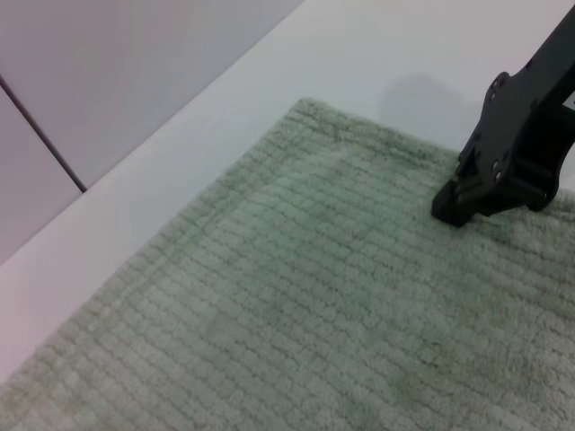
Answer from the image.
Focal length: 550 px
Range to the point at (512, 400)? Report lengths in cm.
24.3 centimeters
Which is nearer to us in this shot, the point at (324, 100) or the point at (290, 343)?
The point at (290, 343)
Does the point at (104, 306) appear closer to the camera than the point at (131, 60) in this picture? (yes/no)
Yes
is the point at (455, 203) behind the point at (393, 68) depth-wise
(yes/no)
No
Length of the straight line joining the point at (104, 306) and the point at (393, 68)? Report lengths in cm.
26.0 centimeters
